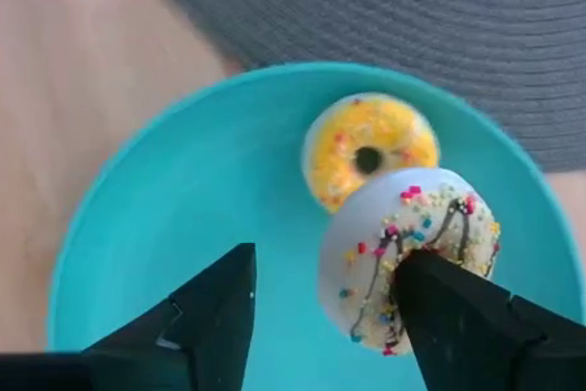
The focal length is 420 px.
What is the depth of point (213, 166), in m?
0.163
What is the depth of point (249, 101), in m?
0.153
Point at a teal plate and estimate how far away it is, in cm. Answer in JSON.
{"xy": [180, 209], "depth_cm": 16.5}
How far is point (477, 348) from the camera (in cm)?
7.1
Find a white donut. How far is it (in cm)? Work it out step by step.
Location: (381, 243)
Opposite edges: (332, 319), (472, 187)
Size in the image = sqrt((472 - 332)^2 + (319 - 187)^2) = 192 px
Actual size ≈ 4.4 cm
Depth = focal length * actual size / size in the image = 420 * 4.4 / 192 = 9.6 cm
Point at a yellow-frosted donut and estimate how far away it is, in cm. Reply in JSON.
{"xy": [368, 151], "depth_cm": 14.9}
